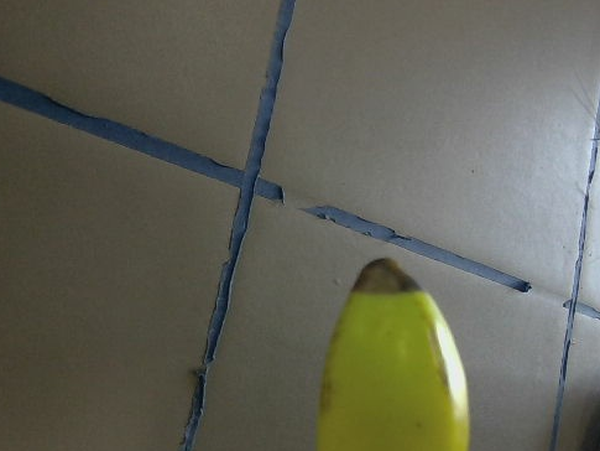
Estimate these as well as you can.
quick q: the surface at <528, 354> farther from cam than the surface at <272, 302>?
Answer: Yes.
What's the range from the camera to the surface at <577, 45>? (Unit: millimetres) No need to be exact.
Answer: 569
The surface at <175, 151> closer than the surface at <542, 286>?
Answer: Yes.
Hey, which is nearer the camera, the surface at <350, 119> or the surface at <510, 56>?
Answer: surface at <350, 119>
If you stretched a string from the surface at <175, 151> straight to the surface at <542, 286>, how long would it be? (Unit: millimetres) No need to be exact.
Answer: 379
